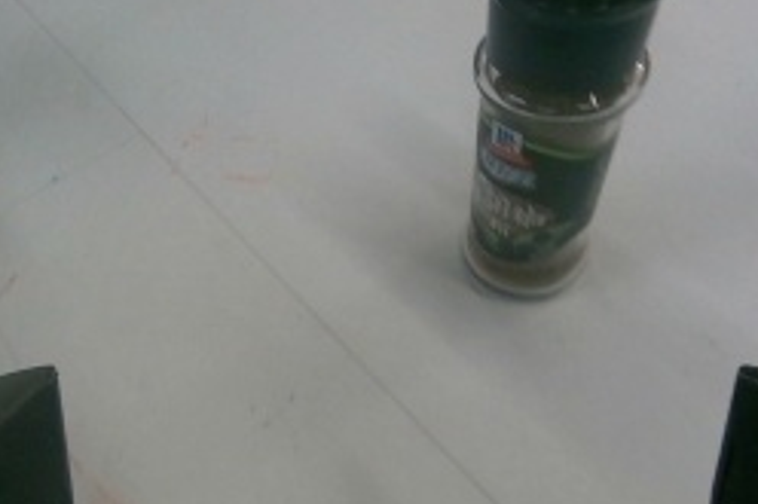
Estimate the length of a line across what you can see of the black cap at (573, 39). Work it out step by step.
True size ≈ 3.5 cm
Edge pixels: (487, 39), (643, 39)
Apparent size = 643 - 487 = 156 px
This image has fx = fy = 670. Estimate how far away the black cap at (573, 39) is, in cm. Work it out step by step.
Depth = focal length * true size / apparent size = 670 * 3.5 / 156 = 15.0 cm
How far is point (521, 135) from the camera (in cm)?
16.9
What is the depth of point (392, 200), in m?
0.25
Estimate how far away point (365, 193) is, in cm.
25.6
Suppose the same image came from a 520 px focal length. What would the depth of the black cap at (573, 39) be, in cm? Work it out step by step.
Depth = focal length * true size / apparent size = 520 * 3.5 / 156 = 11.7 cm
